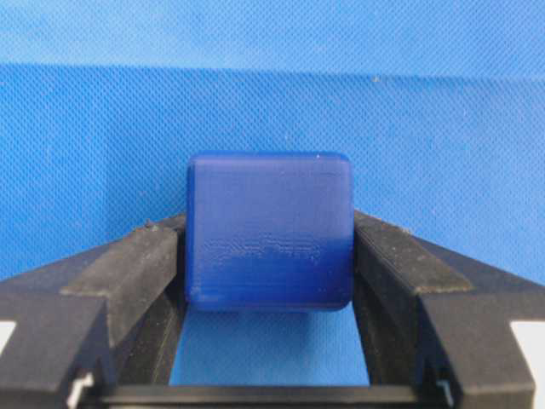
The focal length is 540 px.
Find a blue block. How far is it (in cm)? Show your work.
Pixel: (269, 234)
Edges: (186, 231), (352, 231)
Apparent size = 352 - 186 = 166 px
Physical size ≈ 4.1 cm
Distance from the camera = focal length × physical size / apparent size = 540 × 4.1 / 166 = 13.3 cm
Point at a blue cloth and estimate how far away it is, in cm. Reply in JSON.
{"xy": [419, 119], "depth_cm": 17.8}
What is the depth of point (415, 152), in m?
0.178
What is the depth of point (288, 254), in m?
0.133
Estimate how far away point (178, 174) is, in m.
0.175
